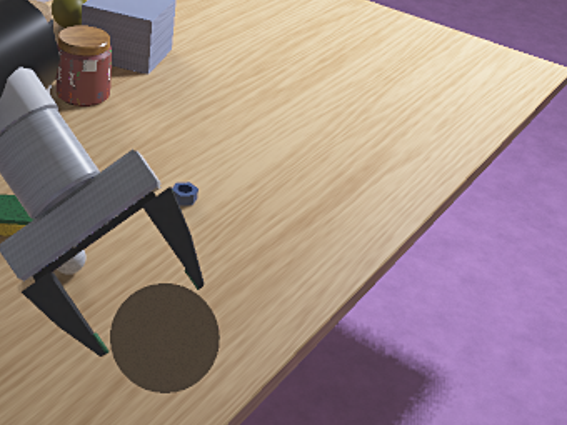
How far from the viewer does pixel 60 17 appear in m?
1.54

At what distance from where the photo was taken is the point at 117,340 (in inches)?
29.42

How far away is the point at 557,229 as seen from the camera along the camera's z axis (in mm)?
2628

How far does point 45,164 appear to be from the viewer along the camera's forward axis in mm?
720

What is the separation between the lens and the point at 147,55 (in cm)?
145.4

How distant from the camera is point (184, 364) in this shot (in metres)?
0.75

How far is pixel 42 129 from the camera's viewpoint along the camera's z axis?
727 mm

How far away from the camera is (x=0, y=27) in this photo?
0.73 m

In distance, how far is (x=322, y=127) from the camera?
141.0 centimetres
